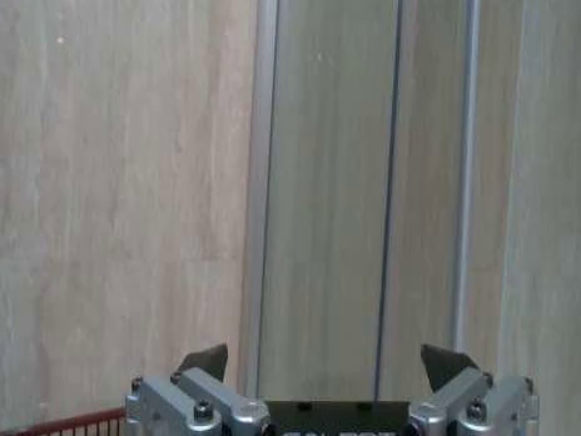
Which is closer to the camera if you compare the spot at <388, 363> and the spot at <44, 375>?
the spot at <388, 363>
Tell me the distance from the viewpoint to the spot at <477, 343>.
approximately 1185 millimeters
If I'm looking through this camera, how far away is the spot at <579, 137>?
approximately 1068 millimeters
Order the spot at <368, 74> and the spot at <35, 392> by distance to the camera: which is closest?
the spot at <368, 74>
